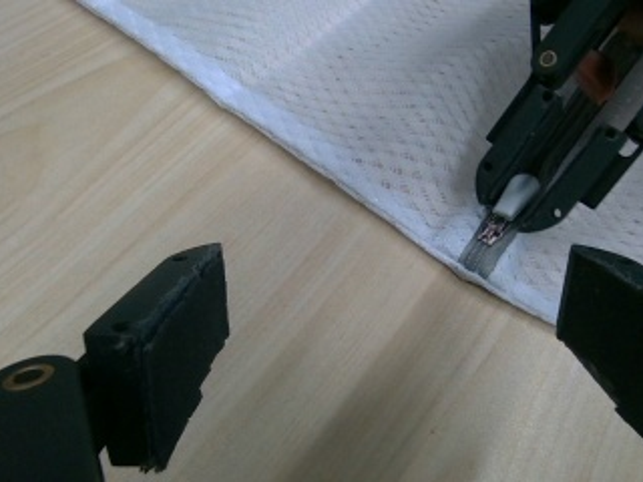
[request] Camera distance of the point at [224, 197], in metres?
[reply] 0.160 m
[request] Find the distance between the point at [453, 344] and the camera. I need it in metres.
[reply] 0.139 m
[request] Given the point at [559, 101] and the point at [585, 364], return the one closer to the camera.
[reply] the point at [585, 364]
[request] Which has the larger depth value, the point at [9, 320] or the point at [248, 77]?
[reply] the point at [248, 77]
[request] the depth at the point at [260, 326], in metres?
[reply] 0.141 m
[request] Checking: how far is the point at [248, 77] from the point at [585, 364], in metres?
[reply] 0.157 m
